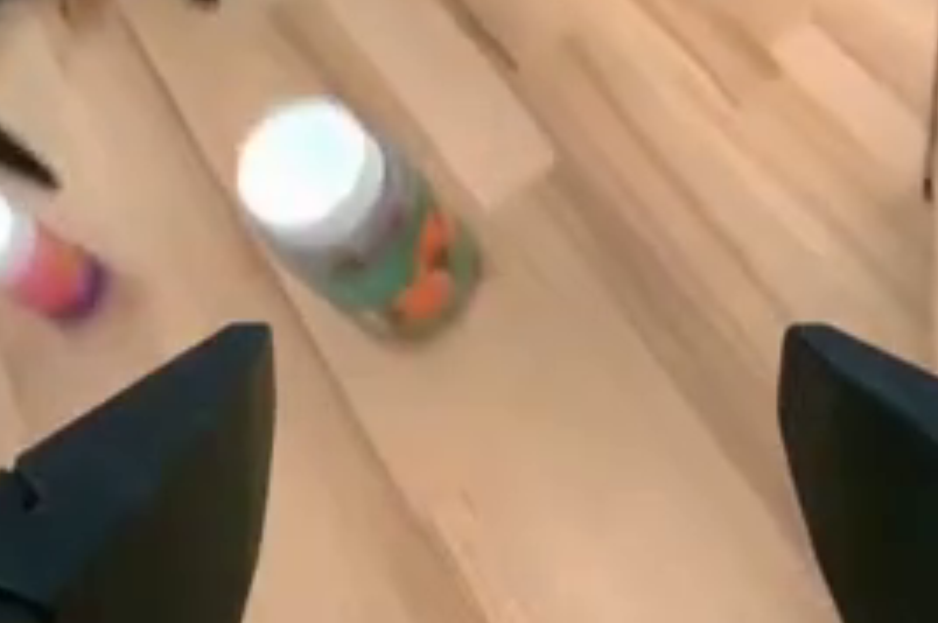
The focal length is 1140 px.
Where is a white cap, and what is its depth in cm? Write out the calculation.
Position in the image: (313, 162)
Endpoints: (260, 225), (359, 126)
Apparent size = √((359 − 260)² + (225 − 126)²) = 140 px
Physical size ≈ 4.9 cm
Depth = focal length × physical size / apparent size = 1140 × 4.9 / 140 = 39.9 cm
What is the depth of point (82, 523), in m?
0.066
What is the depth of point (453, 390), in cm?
46.7
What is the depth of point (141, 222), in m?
0.558
